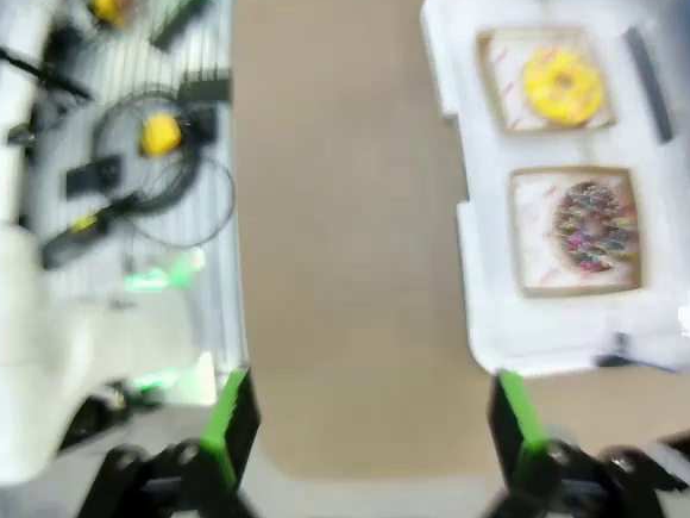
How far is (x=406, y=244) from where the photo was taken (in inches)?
17.63

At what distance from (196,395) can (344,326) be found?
1.019 ft

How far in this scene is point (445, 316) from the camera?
0.437 metres

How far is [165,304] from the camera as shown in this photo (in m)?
0.568

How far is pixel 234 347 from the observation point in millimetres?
615

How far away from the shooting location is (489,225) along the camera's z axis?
0.432 meters

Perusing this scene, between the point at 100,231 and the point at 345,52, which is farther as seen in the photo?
the point at 100,231

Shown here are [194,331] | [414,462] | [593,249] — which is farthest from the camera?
[194,331]

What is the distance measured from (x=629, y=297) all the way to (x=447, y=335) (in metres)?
0.211

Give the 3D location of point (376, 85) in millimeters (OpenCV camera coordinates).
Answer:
(35, -198, 465)

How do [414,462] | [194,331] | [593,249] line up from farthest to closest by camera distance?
[194,331] > [414,462] > [593,249]

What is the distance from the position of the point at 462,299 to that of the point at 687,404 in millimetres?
325

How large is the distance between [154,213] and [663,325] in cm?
73.6

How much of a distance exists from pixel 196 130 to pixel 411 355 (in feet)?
1.558

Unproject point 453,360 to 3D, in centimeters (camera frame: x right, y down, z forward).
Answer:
(11.3, 10.6, 43.3)

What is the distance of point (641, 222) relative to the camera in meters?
0.376

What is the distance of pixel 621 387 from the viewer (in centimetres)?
39.9

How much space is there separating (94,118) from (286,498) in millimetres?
1152

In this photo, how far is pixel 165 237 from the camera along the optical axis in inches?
25.61

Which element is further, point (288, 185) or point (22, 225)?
point (22, 225)

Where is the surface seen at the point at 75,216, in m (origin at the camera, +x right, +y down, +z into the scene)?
(-0.495, -0.079, 0.683)

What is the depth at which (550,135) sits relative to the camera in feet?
1.395

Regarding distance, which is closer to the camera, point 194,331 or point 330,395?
point 330,395
